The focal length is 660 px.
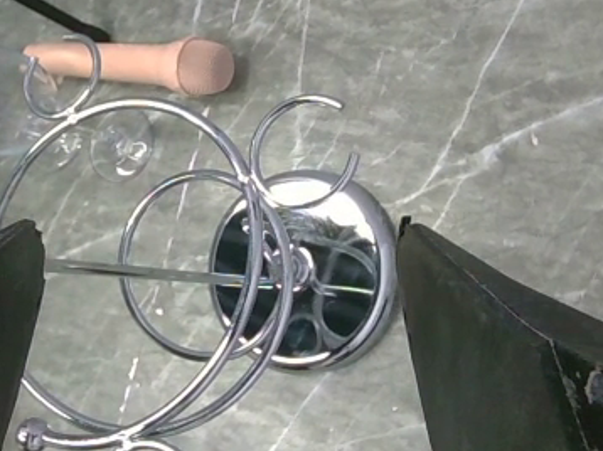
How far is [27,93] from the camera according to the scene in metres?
0.606

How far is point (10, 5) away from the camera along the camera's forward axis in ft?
2.186

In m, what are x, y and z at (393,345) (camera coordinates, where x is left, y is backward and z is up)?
(-0.062, -0.470, -0.081)

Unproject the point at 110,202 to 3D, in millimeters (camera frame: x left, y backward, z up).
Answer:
(170, -580, 20)

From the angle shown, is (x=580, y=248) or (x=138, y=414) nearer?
(x=580, y=248)

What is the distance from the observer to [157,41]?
583 mm

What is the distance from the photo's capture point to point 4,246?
4.79 inches

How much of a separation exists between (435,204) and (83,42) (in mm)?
352

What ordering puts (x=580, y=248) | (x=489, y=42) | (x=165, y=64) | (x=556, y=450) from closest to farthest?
(x=556, y=450), (x=580, y=248), (x=489, y=42), (x=165, y=64)

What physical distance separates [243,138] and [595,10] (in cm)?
27.0

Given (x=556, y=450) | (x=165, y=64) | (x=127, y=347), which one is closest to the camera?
(x=556, y=450)

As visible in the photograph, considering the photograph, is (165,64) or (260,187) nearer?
(260,187)

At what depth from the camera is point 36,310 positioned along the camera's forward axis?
0.463 ft

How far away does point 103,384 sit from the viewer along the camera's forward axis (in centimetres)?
55.8

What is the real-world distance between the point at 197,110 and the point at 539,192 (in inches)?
10.91

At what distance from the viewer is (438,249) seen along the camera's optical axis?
0.125 m

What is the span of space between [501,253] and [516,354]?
14.86 inches

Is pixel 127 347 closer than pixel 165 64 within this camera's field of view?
No

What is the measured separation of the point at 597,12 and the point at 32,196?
1.640 feet

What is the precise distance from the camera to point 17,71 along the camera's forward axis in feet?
2.075

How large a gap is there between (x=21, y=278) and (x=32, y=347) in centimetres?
50.8

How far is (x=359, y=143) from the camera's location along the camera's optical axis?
49.7 cm

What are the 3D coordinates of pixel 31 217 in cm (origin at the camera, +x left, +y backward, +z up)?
(25.8, -61.5, 0.7)
